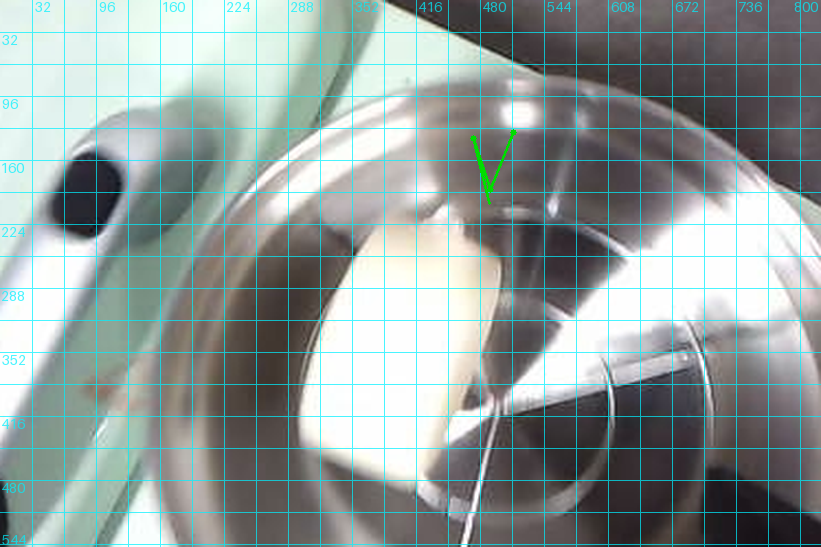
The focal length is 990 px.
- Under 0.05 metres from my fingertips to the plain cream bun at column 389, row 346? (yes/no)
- No
